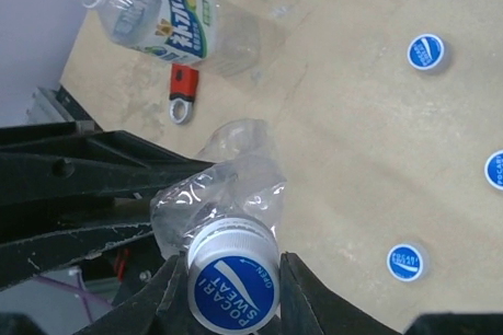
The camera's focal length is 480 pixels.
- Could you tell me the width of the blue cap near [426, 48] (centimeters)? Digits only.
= 2.7
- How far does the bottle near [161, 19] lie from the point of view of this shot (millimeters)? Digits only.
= 392
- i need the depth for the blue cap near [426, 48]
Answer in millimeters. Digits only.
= 374
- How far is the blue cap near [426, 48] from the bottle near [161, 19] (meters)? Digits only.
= 0.215
